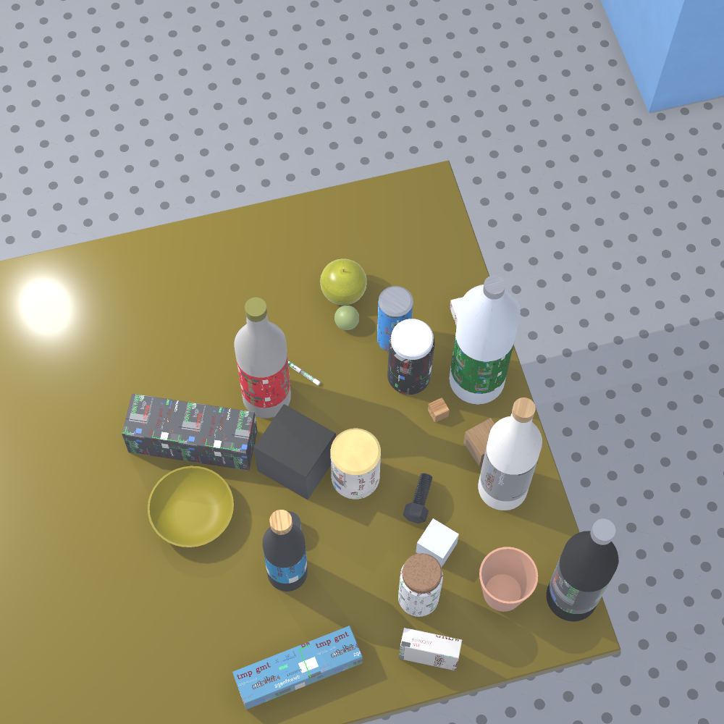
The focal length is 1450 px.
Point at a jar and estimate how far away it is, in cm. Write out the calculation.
Pixel: (420, 584)
Edges: (400, 582), (441, 587)
Apparent size = sqrt((441 - 400)^2 + (587 - 582)^2) = 41 px
Real size ≈ 5.8 cm
Distance = focal length * real size / apparent size = 1450 * 5.8 / 41 = 205.1 cm
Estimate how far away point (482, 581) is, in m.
2.067
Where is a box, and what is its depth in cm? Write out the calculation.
Pixel: (297, 667)
Edges: (239, 690), (356, 643)
Apparent size = sqrt((356 - 239)^2 + (690 - 643)^2) = 126 px
Real size ≈ 17.8 cm
Distance = focal length * real size / apparent size = 1450 * 17.8 / 126 = 204.8 cm
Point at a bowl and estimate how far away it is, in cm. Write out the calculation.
Pixel: (190, 506)
Edges: (148, 506), (233, 506)
Apparent size = 233 - 148 = 85 px
Real size ≈ 12.8 cm
Distance = focal length * real size / apparent size = 1450 * 12.8 / 85 = 218.4 cm
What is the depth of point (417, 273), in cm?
238.1
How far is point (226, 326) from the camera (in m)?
2.335
